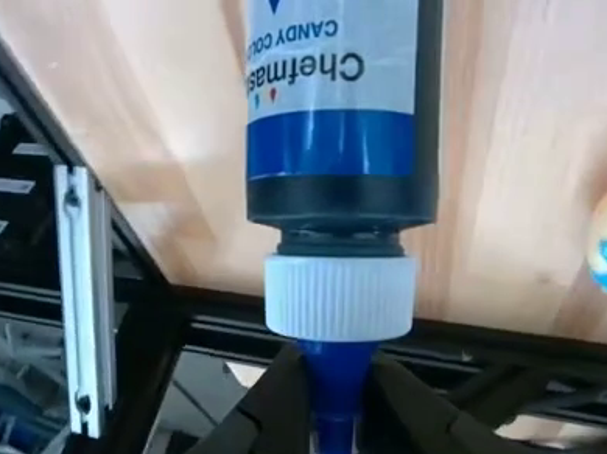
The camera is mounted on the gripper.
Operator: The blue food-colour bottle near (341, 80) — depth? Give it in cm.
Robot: approx. 7.9 centimeters
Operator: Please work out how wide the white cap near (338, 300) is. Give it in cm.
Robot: approx. 1.5 centimeters
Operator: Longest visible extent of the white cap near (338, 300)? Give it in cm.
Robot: approx. 2.7 centimeters
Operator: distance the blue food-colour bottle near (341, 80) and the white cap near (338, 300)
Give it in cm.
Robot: approx. 3.6 centimeters
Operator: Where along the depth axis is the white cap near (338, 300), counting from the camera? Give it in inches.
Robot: approx. 3.4 inches
